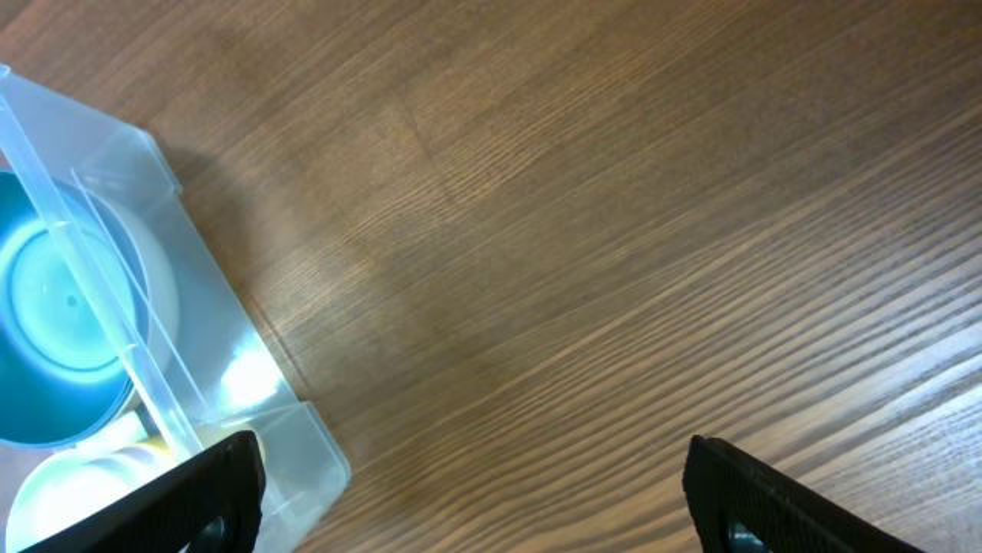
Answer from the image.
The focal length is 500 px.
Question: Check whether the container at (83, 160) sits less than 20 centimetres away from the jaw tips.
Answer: no

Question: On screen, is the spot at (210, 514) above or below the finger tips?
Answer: below

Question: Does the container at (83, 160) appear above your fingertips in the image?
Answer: yes

